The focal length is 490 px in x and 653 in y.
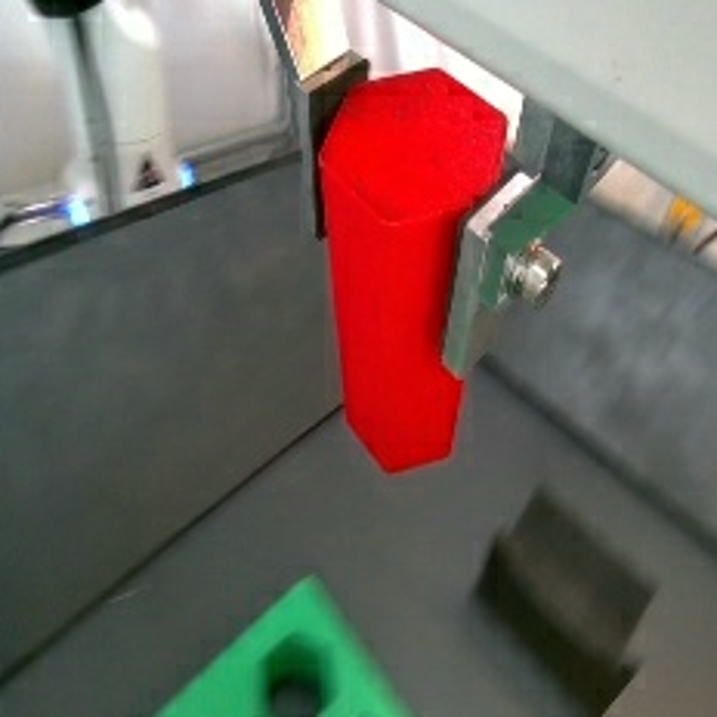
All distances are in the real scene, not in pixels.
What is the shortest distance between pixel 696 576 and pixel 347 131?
0.527 m

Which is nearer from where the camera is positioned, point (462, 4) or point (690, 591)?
point (462, 4)

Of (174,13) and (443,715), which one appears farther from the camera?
(174,13)

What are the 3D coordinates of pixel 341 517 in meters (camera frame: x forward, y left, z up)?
(0.469, 0.016, -0.116)

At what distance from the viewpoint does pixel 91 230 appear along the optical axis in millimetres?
418

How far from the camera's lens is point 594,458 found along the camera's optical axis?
1.818 feet

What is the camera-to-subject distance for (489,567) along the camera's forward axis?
0.407 m

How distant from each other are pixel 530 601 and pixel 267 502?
247 millimetres

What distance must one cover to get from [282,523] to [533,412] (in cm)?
32.2

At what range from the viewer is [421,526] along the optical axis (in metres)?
0.473

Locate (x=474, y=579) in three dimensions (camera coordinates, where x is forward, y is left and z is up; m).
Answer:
(0.445, -0.108, -0.154)

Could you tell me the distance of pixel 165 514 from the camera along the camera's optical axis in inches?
16.86

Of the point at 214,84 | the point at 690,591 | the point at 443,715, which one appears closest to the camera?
the point at 443,715

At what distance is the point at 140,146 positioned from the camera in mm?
573

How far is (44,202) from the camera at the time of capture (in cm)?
62.0

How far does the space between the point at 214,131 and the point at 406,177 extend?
100.5cm

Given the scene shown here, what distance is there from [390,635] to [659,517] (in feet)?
1.050

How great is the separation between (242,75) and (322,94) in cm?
100.8

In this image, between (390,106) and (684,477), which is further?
(684,477)

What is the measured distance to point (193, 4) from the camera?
89.8 centimetres

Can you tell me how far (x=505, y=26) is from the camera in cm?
7.7

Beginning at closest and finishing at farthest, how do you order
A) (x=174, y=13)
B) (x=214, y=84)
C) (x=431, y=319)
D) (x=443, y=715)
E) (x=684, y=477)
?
(x=431, y=319) → (x=443, y=715) → (x=684, y=477) → (x=174, y=13) → (x=214, y=84)

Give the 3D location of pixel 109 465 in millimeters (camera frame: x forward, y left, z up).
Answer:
(404, 208, -67)
